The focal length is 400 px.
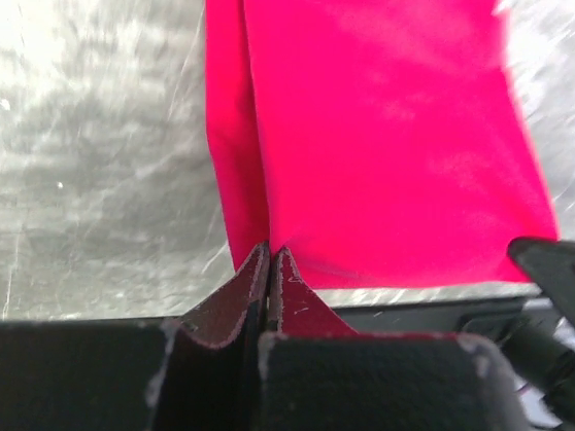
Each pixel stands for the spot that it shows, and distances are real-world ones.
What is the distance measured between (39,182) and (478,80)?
11.68 inches

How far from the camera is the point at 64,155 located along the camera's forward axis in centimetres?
20.2

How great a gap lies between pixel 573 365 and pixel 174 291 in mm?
390

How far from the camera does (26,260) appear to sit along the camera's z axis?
0.691ft

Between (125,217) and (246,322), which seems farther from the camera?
(125,217)

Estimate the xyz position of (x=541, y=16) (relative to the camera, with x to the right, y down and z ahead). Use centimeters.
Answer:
(21.3, -16.6, 32.8)

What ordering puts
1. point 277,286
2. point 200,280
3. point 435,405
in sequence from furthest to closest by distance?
point 200,280 → point 277,286 → point 435,405

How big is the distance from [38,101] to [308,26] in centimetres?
15.0

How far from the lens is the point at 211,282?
10.52 inches

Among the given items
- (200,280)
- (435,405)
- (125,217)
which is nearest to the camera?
(435,405)

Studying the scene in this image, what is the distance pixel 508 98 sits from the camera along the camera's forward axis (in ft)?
1.044

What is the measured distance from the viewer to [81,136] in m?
0.203

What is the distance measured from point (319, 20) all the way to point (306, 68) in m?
0.030

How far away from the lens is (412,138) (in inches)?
11.03

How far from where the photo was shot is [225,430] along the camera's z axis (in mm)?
63

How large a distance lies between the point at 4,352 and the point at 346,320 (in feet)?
1.058

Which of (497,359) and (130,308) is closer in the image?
(497,359)

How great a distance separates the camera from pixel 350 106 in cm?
25.9

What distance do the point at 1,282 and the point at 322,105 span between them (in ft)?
0.667

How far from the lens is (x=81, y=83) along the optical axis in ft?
0.640

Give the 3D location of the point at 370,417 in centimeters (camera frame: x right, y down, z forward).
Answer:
(0.6, 1.5, 3.0)

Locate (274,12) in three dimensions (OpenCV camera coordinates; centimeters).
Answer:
(-0.7, -11.5, 22.5)

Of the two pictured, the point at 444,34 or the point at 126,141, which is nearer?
the point at 126,141
